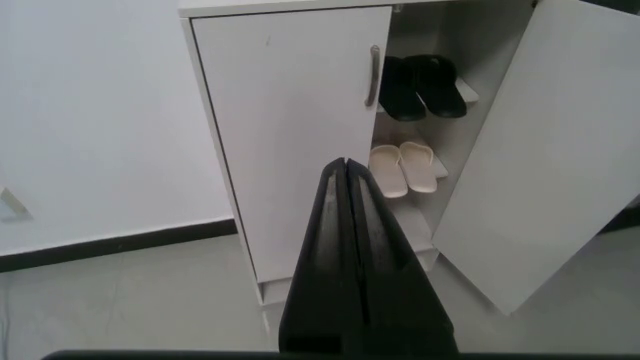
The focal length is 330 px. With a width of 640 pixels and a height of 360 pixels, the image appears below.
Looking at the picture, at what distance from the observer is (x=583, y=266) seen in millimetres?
918

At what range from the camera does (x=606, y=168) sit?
410 mm

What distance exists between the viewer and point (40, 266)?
86.5cm

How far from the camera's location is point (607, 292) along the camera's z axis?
0.870 meters

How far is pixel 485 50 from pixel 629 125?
0.234 meters

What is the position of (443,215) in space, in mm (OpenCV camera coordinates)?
(272, 65, 711)

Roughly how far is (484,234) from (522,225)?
8.9cm

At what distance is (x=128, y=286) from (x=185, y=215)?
228mm

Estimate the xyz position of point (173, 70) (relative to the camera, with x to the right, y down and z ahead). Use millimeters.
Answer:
(-266, -212, 597)

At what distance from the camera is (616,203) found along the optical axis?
41.5 cm

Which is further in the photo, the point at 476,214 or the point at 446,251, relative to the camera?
the point at 446,251

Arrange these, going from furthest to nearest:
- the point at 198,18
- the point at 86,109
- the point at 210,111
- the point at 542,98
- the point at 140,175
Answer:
the point at 140,175, the point at 86,109, the point at 542,98, the point at 210,111, the point at 198,18

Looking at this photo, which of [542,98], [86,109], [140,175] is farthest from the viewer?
[140,175]

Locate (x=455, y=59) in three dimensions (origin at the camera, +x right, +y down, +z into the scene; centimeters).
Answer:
(25.9, -23.9, 61.3)

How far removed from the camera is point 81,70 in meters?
0.564

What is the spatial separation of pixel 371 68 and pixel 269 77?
0.126 m

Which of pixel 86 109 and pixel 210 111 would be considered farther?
pixel 86 109

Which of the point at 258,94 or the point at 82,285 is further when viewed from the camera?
the point at 82,285

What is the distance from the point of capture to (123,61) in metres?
0.568

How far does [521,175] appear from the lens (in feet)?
1.689

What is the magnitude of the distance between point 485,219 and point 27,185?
947 mm

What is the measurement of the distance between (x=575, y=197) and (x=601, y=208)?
32 mm

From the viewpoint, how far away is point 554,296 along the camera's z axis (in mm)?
858
